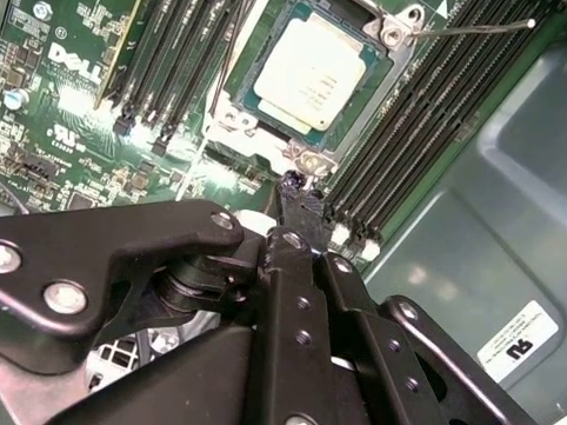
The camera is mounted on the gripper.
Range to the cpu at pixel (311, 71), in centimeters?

22.2 cm

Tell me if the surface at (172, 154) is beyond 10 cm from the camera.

yes

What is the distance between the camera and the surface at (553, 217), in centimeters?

18.0 cm

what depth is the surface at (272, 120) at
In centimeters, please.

23.3 cm

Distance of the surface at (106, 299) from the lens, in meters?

0.072 m

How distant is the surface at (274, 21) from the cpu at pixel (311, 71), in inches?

1.1 in

